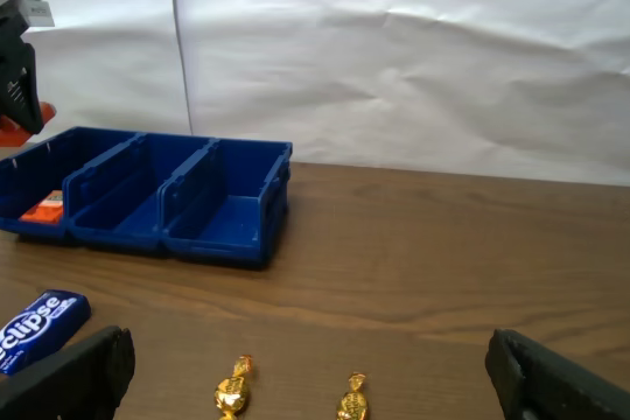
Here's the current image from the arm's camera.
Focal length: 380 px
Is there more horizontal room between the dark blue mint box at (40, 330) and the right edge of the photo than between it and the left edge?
yes
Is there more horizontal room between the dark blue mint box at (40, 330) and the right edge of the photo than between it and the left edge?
yes
